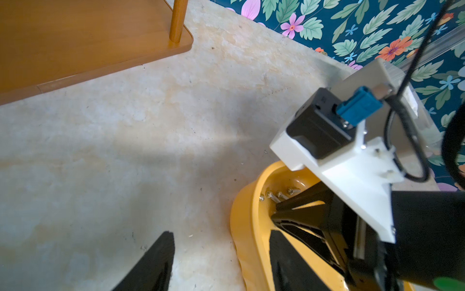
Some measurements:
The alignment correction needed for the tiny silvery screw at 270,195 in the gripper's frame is 5.2 cm to the right and 5.2 cm down.
